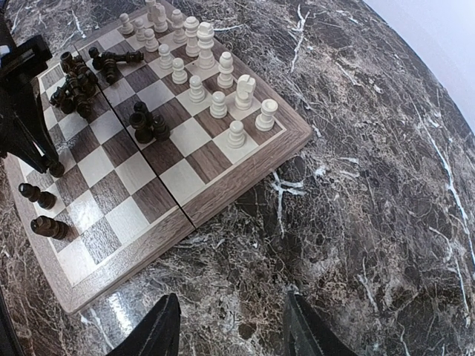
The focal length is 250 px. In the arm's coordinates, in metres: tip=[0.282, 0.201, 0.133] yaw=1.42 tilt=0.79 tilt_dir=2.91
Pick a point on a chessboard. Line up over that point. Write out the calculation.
Chessboard: pixel (132, 196)
Spot straight below the gripper: (220, 284)
Error right in the picture: about -0.077 m
Error up in the picture: about 0.071 m
Picture right, in the arm's axes = (cos(yaw), sin(yaw)) = (cos(1.42), sin(1.42)) = (0.150, 0.989)
Picture up, in the arm's axes = (-sin(yaw), cos(yaw)) = (-0.989, 0.150)
Move = error right * picture right + error up * picture up = -0.077 * (0.150, 0.989) + 0.071 * (-0.989, 0.150) = (-0.082, -0.066) m
Target = tip + move = (0.282, 0.201) + (-0.082, -0.066) = (0.200, 0.135) m
Length of the move = sqrt((-0.082)^2 + (-0.066)^2) = 0.105 m
Lined up already (within 0.02 m)? 0.105 >= 0.02, so no
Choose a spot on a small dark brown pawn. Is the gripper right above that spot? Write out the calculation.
Small dark brown pawn: pixel (144, 135)
Spot straight below the gripper: (220, 284)
Error right in the picture: about -0.069 m
Error up in the picture: about 0.124 m
Picture right, in the arm's axes = (cos(yaw), sin(yaw)) = (cos(1.42), sin(1.42)) = (0.150, 0.989)
Picture up, in the arm's axes = (-sin(yaw), cos(yaw)) = (-0.989, 0.150)
Move = error right * picture right + error up * picture up = -0.069 * (0.150, 0.989) + 0.124 * (-0.989, 0.150) = (-0.133, -0.050) m
Target = tip + move = (0.282, 0.201) + (-0.133, -0.050) = (0.149, 0.151) m
Length of the move = sqrt((-0.133)^2 + (-0.050)^2) = 0.142 m
Lined up (within 0.02 m)? 0.142 >= 0.02, so no
